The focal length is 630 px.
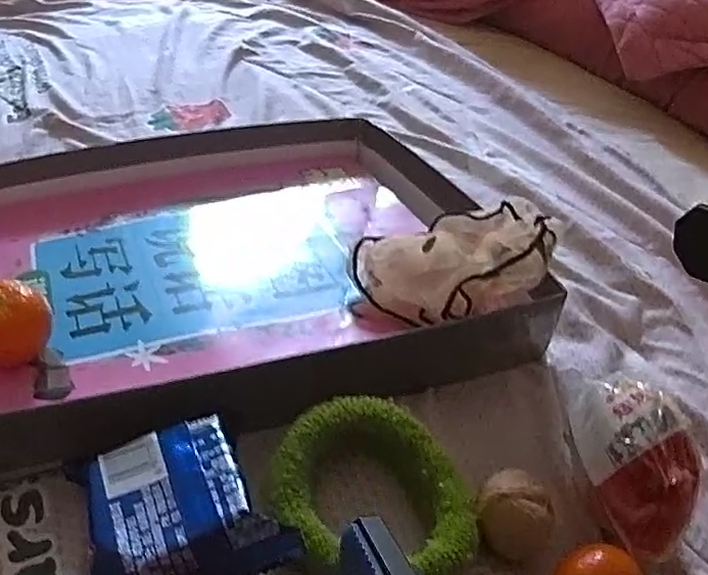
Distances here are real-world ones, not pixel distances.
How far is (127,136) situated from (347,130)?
16.8 centimetres

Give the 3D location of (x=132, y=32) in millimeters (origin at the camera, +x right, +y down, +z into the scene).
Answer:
(-236, -302, 657)

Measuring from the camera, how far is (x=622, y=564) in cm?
18.7

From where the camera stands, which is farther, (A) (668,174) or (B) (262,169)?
(A) (668,174)

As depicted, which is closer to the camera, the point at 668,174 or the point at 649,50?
the point at 668,174

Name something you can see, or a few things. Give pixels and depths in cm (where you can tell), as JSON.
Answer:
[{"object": "white cloth pouch", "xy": [453, 265], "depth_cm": 25.5}, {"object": "green ring", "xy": [372, 478]}, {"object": "walnut", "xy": [516, 514], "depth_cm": 19.7}, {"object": "blue snack pack", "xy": [171, 509], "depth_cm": 17.7}]

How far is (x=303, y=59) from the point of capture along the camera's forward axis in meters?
0.630

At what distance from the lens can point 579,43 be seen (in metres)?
0.812

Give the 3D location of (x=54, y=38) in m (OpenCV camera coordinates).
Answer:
(-0.325, -0.302, 0.635)

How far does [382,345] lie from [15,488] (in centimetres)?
15.2

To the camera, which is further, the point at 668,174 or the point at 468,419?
the point at 668,174

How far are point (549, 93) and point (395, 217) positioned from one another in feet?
1.348

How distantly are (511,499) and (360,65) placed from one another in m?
0.524

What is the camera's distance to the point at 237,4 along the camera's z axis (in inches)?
30.62

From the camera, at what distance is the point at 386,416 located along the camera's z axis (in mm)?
223

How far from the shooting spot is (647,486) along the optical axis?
199 millimetres

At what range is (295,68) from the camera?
60.4 cm

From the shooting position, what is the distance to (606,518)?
0.684ft
